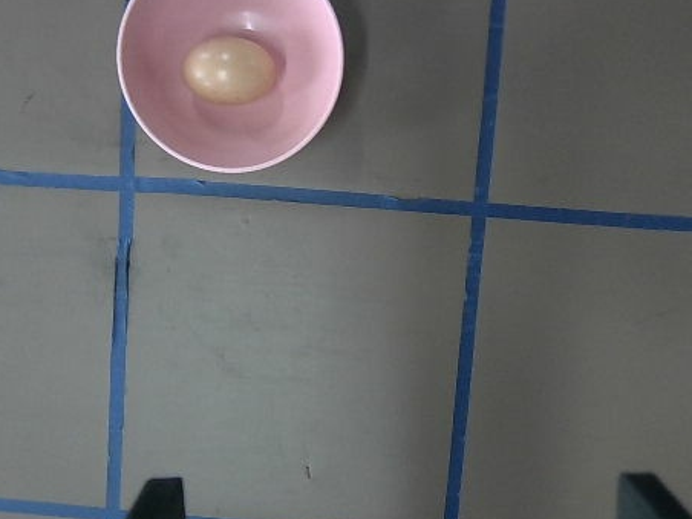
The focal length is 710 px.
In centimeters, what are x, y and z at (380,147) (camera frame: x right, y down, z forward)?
(2.3, -7.5, 47.5)

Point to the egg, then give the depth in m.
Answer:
[230, 69], 0.435 m

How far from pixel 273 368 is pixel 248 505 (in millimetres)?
103

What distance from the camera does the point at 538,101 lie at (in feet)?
1.536

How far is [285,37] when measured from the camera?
18.06 inches

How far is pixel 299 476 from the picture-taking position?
508 millimetres

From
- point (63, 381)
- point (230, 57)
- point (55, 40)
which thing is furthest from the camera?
point (63, 381)

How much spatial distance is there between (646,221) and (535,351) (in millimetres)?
116

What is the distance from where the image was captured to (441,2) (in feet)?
1.513

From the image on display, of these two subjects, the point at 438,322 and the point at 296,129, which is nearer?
the point at 296,129

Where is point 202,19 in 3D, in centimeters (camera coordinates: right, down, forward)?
(-9.2, -15.5, 45.2)

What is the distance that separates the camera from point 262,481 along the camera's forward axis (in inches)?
20.06

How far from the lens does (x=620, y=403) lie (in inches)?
19.48

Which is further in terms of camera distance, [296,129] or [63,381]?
[63,381]

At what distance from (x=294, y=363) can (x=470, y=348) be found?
0.123 metres

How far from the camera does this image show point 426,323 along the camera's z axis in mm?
490

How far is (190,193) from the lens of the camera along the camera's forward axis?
483 millimetres

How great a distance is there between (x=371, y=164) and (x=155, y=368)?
208 mm
